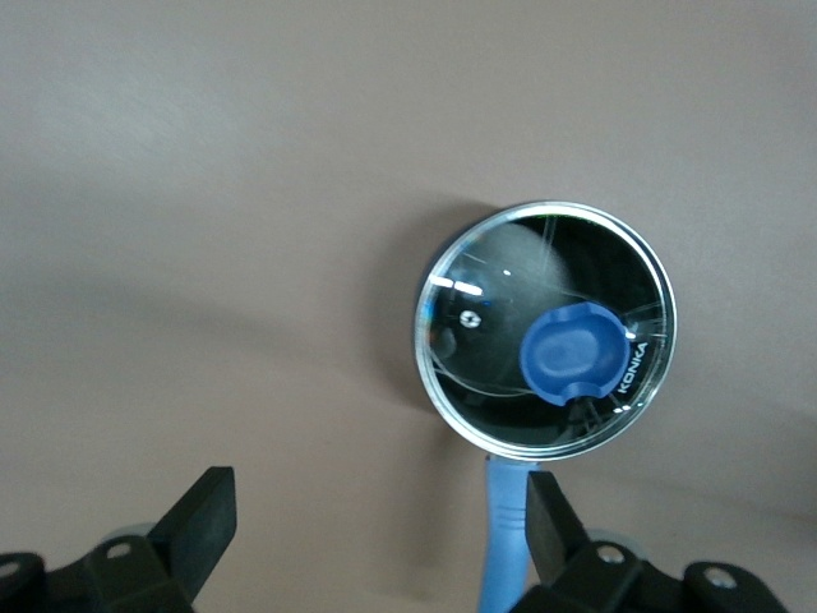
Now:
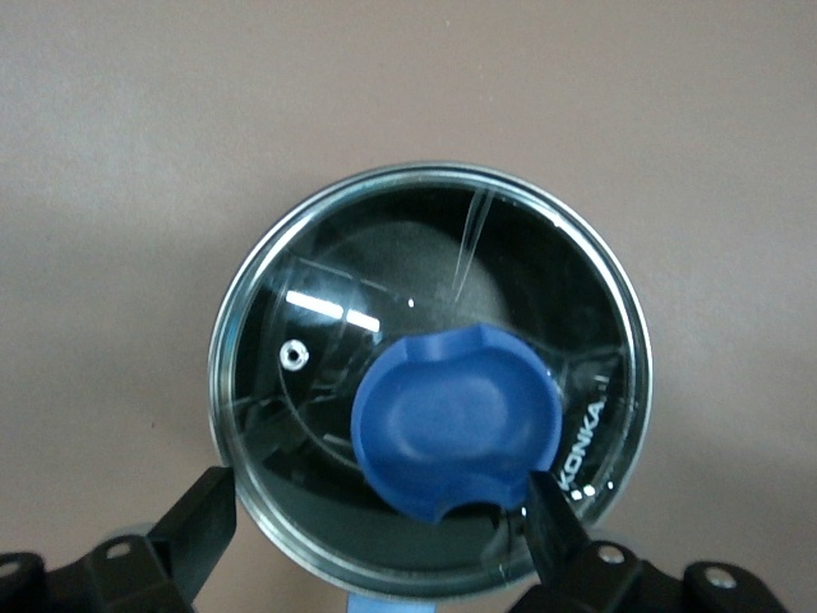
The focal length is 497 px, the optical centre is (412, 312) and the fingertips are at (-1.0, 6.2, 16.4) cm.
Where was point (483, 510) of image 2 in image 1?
[582, 401]
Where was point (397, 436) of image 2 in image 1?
[541, 361]
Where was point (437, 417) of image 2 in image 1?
[562, 351]
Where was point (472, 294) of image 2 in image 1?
[552, 272]
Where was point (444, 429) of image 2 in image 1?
[565, 358]
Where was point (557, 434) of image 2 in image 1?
[626, 359]
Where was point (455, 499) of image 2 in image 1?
[570, 394]
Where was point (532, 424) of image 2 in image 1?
[613, 354]
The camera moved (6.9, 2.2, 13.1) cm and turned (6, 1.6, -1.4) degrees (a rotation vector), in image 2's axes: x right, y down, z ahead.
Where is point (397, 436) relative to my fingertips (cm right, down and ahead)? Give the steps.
In image 1: (541, 361)
Lens distortion: small
Without the rotation = (541, 361) rotated by (-6, -1.6, 1.4) degrees = (526, 417)
Parallax in x = 526 - 397 = 129 px
Pixels from centre = 526 - 412 = 114 px
Depth = (focal length * move right - pixels from centre * move ahead) / parallax = (497 * 6.9 - 114 * 13.1) / 129 = (3429.3 - 1493.4) / 129 = 1935.9 / 129 = 15.0 cm
Right of the camera = (x - centre x) * depth / focal length = (397 - 412) * 15.0 / 497 = -0.5 cm
Down from the camera = (y - centre y) * depth / focal length = (436 - 312) * 15.0 / 497 = 3.7 cm
From the fingertips = (right, down, depth) - fingertips = (-0.5, 3.7, 15.0) - (-1.0, 6.2, 16.4) = (0.5, -2.5, -1.4) cm
Would the fingertips close on that exact spot? no
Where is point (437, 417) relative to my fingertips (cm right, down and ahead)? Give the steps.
In image 1: (562, 351)
Lens distortion: small
Without the rotation = (562, 351) rotated by (-6, -1.6, 1.4) degrees = (547, 407)
Parallax in x = 547 - 437 = 110 px
Pixels from centre = 547 - 412 = 135 px
Depth = (focal length * move right - pixels from centre * move ahead) / parallax = (497 * 6.9 - 135 * 13.1) / 110 = (3429.3 - 1768.5) / 110 = 1660.8 / 110 = 15.1 cm
Right of the camera = (x - centre x) * depth / focal length = (437 - 412) * 15.1 / 497 = 0.8 cm
Down from the camera = (y - centre y) * depth / focal length = (417 - 312) * 15.1 / 497 = 3.2 cm
From the fingertips = (right, down, depth) - fingertips = (0.8, 3.2, 15.1) - (-1.0, 6.2, 16.4) = (1.8, -3.0, -1.3) cm
Would the fingertips close on that exact spot? no
